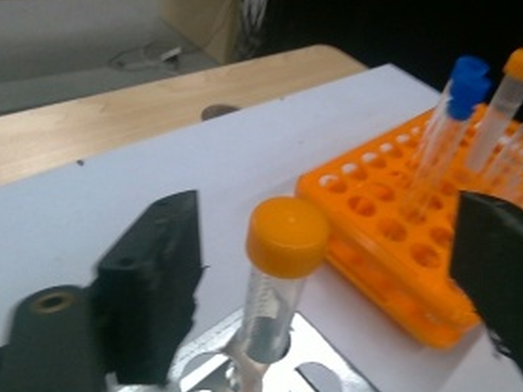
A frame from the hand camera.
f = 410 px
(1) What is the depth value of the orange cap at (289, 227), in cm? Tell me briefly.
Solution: 10 centimetres.
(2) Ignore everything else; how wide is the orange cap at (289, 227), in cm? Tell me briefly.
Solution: Best guess: 2 centimetres.
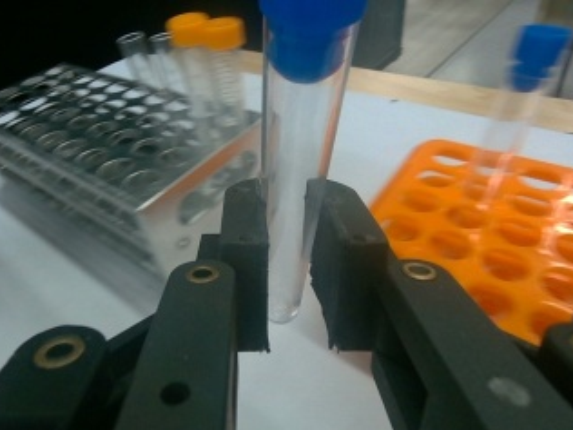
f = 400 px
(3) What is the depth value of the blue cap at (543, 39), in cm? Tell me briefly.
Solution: 13 centimetres.
